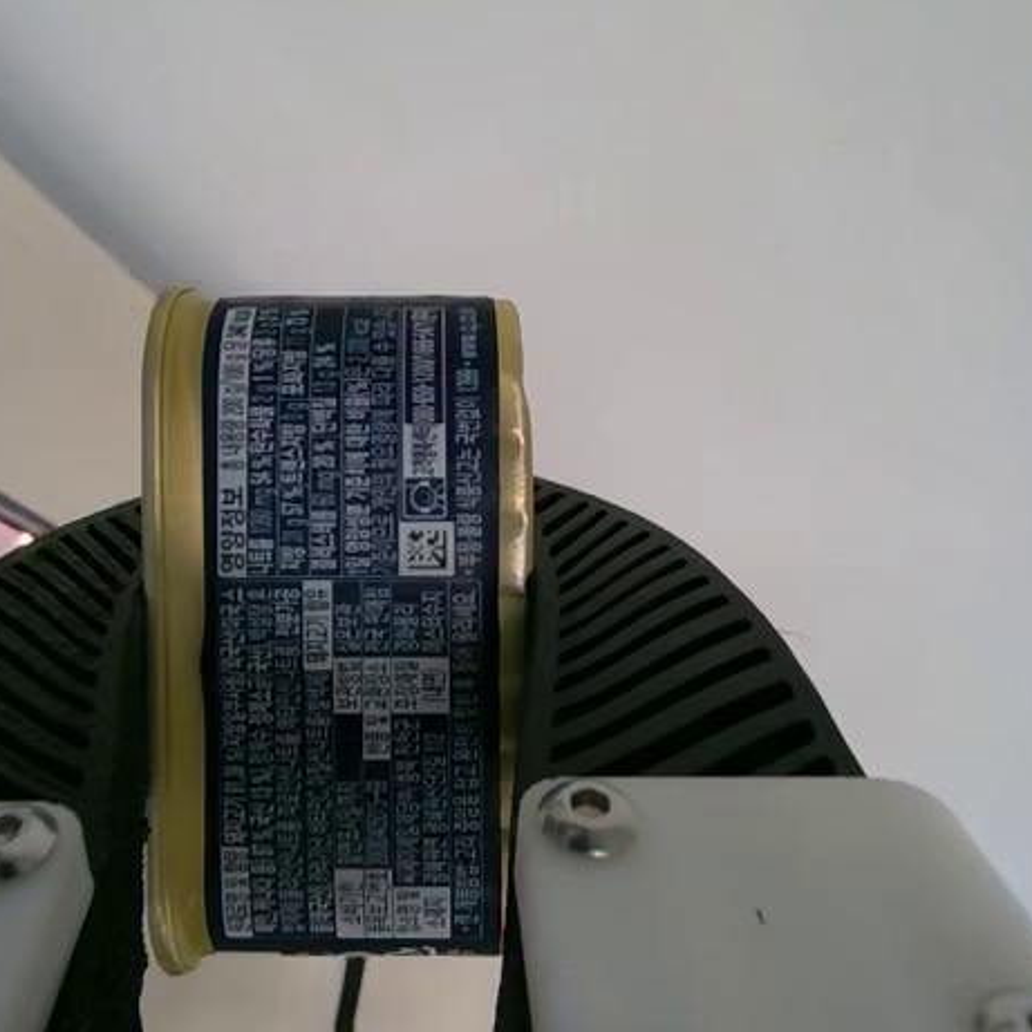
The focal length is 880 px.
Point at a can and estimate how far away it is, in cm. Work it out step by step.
Location: (334, 551)
Endpoints: (338, 298), (338, 952)
Size in the image = 952 - 298 = 654 px
Actual size: about 7.9 cm
Depth = focal length * actual size / size in the image = 880 * 7.9 / 654 = 10.6 cm
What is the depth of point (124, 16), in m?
0.52
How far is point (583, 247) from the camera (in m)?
0.61
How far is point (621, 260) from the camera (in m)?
0.61
